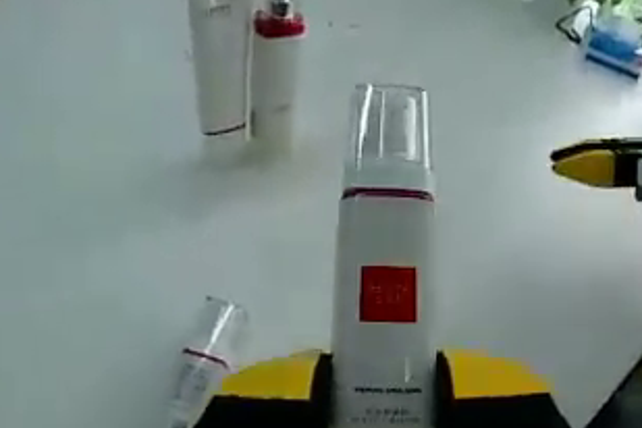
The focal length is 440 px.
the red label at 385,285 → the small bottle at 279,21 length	27 centimetres
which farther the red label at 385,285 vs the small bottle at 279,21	the small bottle
